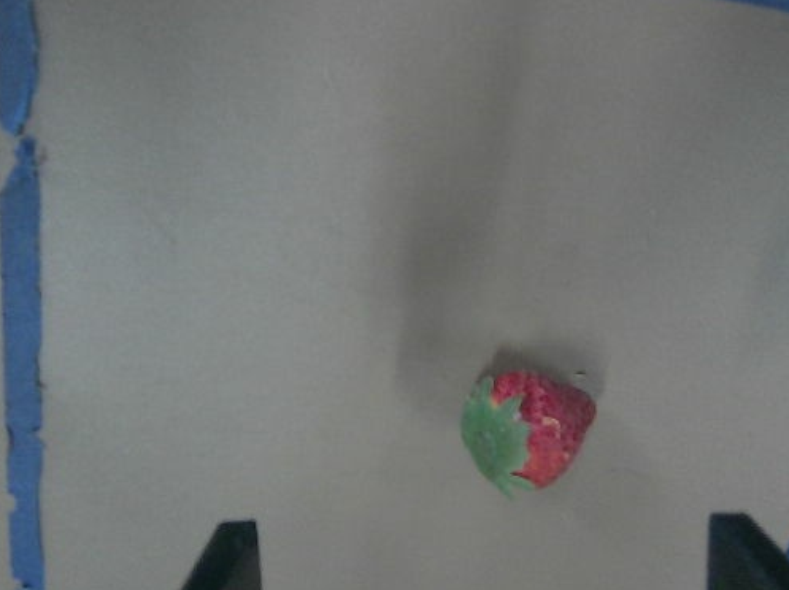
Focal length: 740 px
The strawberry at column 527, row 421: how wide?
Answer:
1.2 in.
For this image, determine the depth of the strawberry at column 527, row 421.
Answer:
7.2 in.
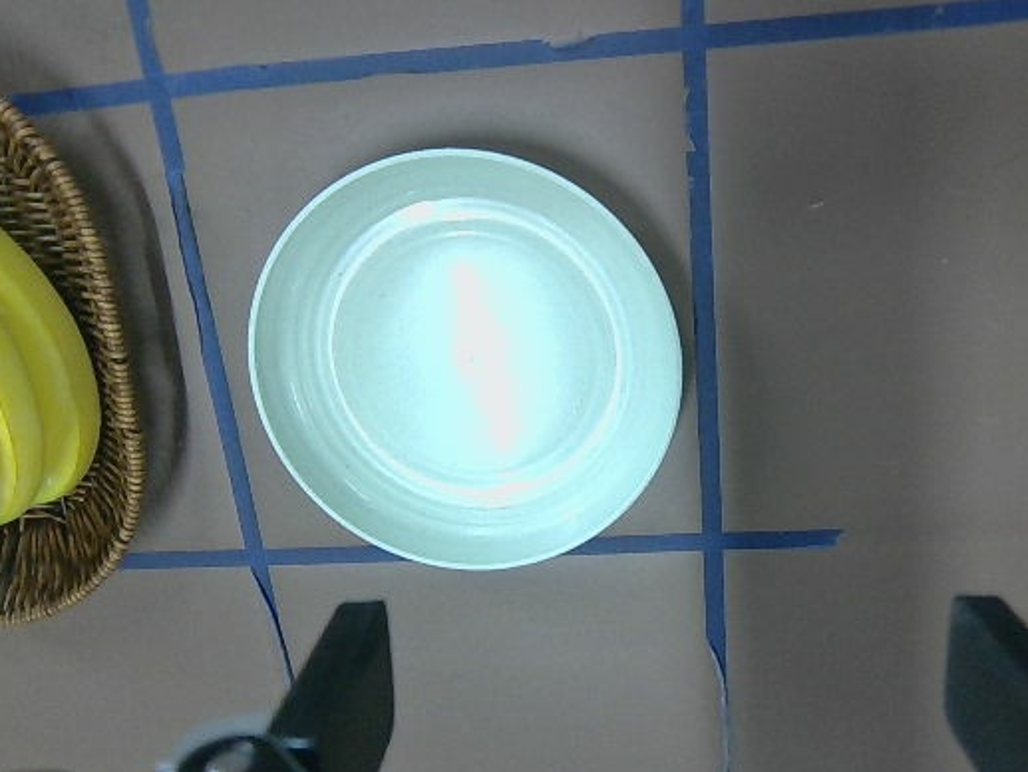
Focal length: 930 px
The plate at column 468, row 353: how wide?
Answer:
7.7 in.
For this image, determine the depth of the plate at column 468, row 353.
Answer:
17.0 in.
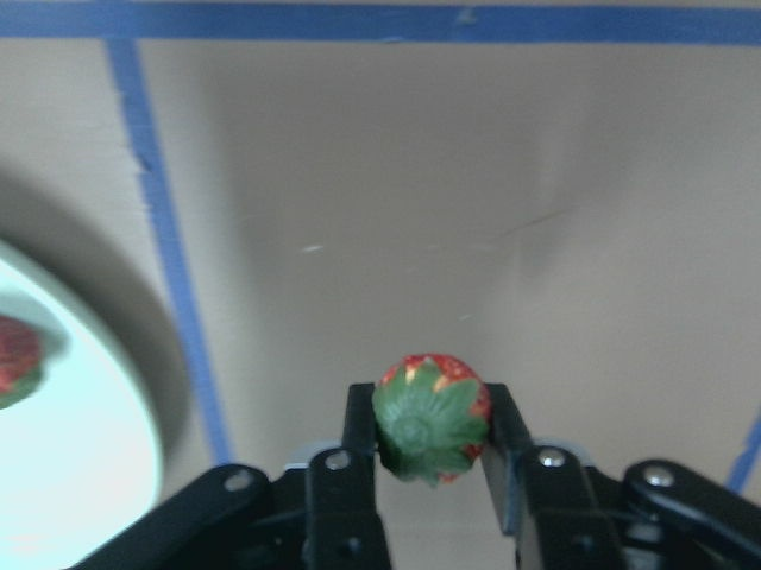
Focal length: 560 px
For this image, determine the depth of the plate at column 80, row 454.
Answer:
9.3 in.
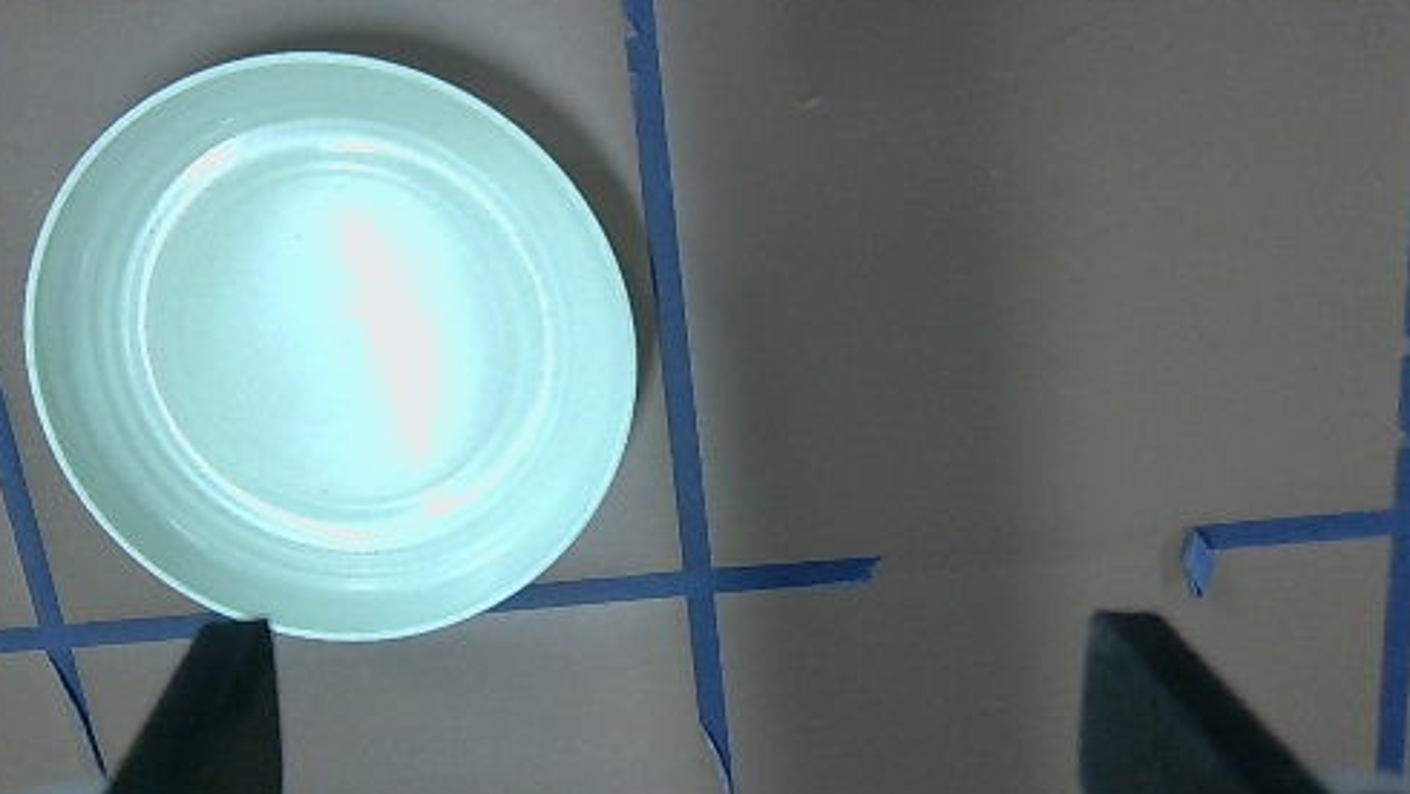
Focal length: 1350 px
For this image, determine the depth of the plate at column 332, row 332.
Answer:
17.5 in.
